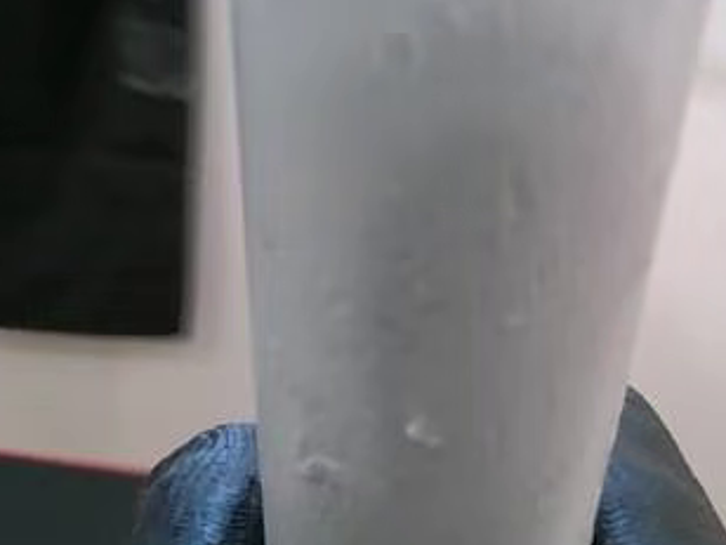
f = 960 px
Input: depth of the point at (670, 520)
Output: 7 cm, roughly.
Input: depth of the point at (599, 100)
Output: 6 cm, roughly.
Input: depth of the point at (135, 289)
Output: 92 cm, roughly.
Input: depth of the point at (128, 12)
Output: 84 cm, roughly.
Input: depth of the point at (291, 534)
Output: 6 cm, roughly.
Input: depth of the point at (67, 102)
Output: 85 cm, roughly.
